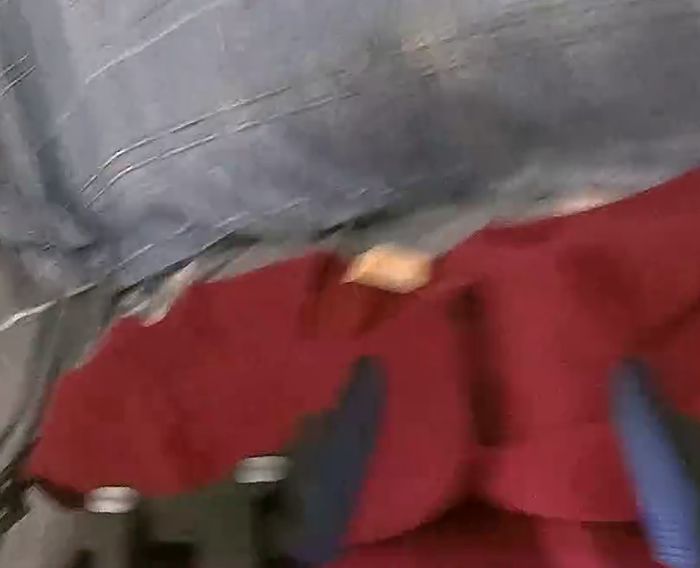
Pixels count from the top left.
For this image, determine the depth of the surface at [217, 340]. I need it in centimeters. 33.2 cm
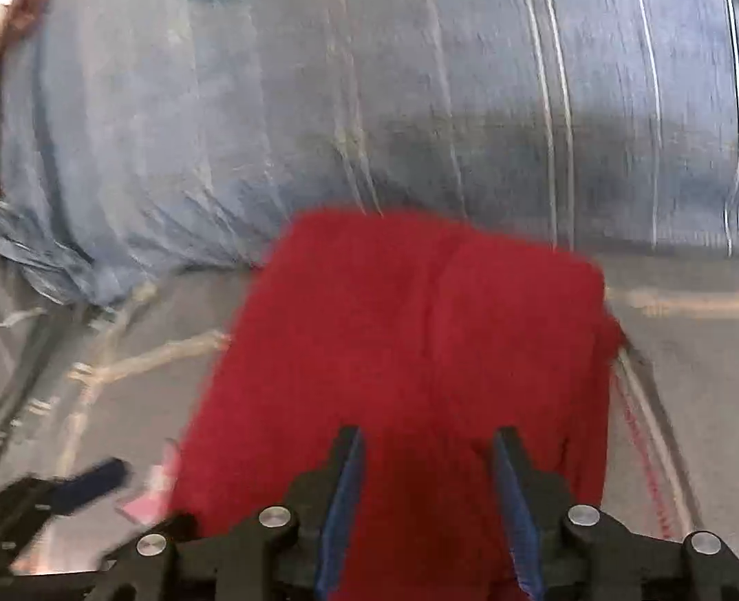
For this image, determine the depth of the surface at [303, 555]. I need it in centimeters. 6.9 cm
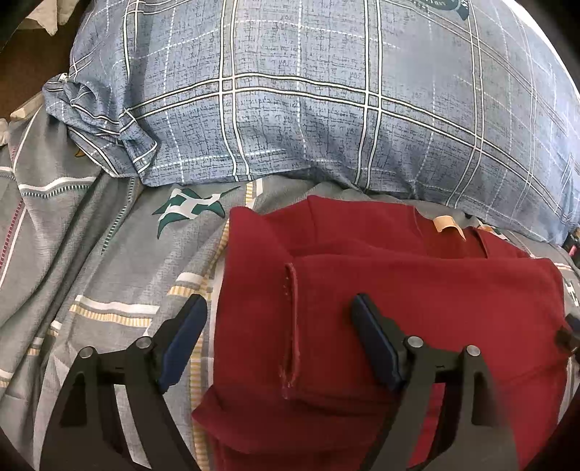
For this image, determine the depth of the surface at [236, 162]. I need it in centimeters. 23.5 cm
